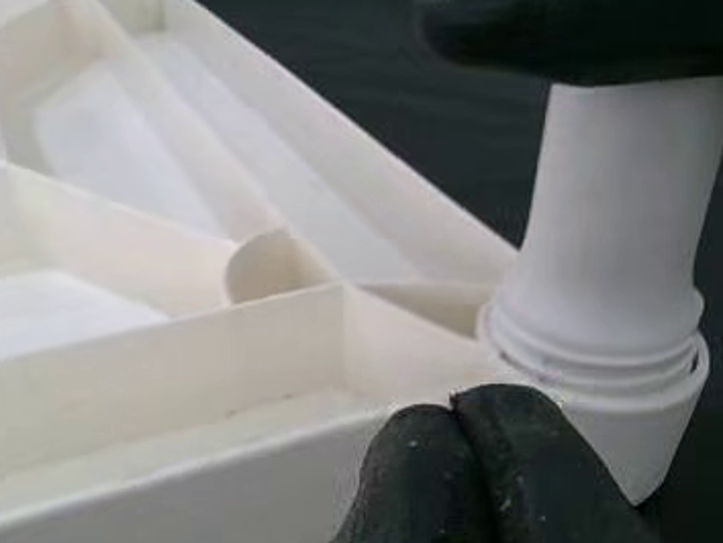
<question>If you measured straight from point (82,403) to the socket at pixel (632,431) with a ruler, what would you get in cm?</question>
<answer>13.5</answer>
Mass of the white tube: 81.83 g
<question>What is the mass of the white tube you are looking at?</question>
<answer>81.83 g</answer>
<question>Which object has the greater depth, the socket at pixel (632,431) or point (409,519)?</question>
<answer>socket at pixel (632,431)</answer>
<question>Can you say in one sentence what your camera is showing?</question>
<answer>A white plastic tube is standing in a round holder at the corner of a white ribbed plastic piece, with dark gripper fingers close by.</answer>
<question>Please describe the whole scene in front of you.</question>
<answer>A white plastic piece with raised ribs that divide it into compartments fills much of the view, against a dark background. At its right corner, a white tube stands in a round holder. Black gripper fingers appear at the top and bottom of the picture.</answer>
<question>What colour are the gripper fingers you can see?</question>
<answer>Black</answer>
